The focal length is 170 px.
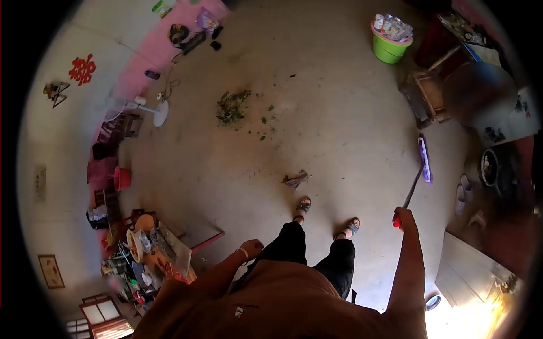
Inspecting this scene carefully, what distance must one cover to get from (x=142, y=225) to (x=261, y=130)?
1.320 m

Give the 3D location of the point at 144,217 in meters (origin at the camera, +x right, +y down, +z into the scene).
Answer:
(-1.161, 0.372, 1.105)

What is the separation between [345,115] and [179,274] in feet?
5.574

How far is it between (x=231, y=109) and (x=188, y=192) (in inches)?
38.35

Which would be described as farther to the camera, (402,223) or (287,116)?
(287,116)

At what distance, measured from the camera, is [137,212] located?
206.5 centimetres

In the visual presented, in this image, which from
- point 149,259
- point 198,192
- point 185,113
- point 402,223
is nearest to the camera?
point 402,223

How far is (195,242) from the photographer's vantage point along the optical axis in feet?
5.024

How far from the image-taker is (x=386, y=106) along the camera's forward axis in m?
1.109

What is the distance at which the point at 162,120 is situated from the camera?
188.1 centimetres

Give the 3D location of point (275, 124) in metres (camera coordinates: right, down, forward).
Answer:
(-0.051, -0.408, 1.392)

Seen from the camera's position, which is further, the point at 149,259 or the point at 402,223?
the point at 149,259

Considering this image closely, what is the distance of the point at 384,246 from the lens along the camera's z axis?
1.059m

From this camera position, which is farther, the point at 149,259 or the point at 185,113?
the point at 185,113

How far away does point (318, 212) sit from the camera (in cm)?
121.6

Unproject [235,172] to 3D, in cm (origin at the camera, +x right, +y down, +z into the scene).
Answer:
(-40.5, -1.1, 149.9)

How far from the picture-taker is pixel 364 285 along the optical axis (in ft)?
3.438

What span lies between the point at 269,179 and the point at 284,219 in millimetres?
342

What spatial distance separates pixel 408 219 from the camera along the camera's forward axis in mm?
447

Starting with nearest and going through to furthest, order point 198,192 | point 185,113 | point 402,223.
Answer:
point 402,223
point 198,192
point 185,113

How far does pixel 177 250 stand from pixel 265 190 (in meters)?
0.814

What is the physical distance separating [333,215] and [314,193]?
0.220m

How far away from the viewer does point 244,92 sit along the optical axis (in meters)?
1.503
